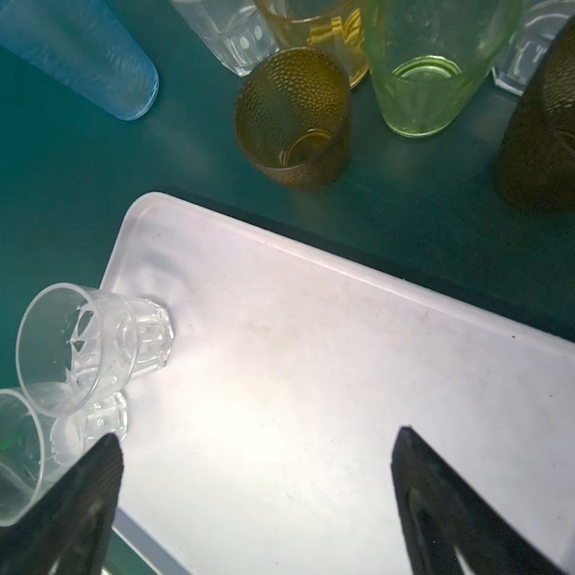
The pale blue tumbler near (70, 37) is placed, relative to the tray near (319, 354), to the left in this shot.
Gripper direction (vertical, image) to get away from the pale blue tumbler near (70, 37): down.
